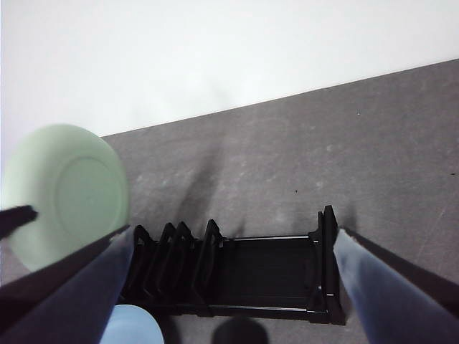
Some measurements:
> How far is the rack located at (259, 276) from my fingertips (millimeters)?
349
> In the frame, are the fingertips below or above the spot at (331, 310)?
above
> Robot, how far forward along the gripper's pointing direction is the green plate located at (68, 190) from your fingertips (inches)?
9.4
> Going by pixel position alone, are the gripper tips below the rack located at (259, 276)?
no
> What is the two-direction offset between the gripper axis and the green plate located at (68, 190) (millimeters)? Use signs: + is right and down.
[-199, 91]
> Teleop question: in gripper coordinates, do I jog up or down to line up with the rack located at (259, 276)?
down
